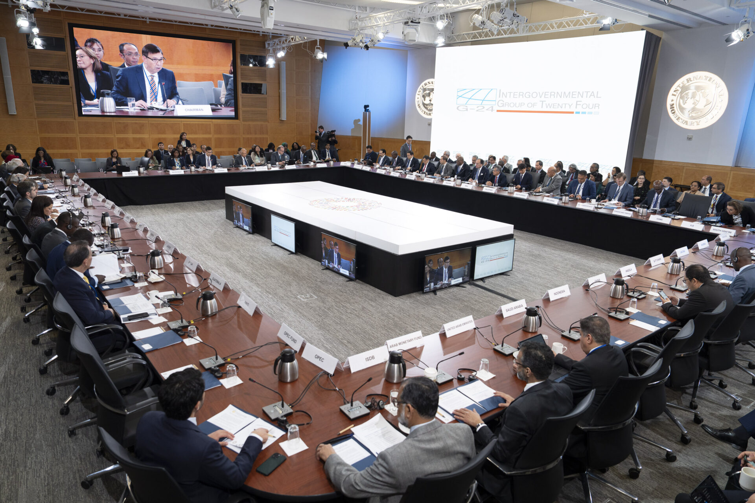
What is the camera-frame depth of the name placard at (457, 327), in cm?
351.2
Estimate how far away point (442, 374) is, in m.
2.863
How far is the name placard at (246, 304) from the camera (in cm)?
368.0
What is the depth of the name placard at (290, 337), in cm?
313.1
